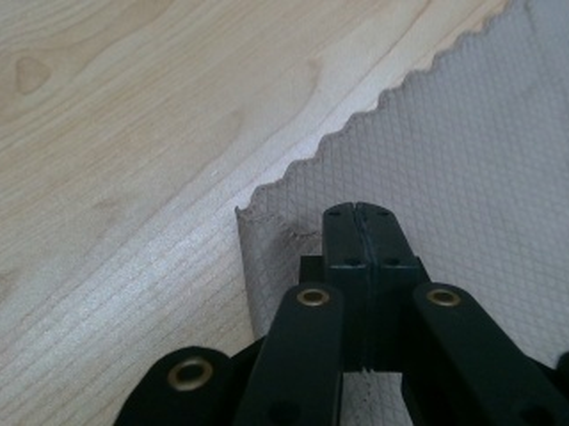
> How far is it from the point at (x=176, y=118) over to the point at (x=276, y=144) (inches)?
1.4 in
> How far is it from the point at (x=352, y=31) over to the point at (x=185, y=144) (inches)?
3.0 in
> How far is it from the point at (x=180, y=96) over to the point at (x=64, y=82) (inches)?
1.6 in
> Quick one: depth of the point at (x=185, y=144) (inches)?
5.1 in
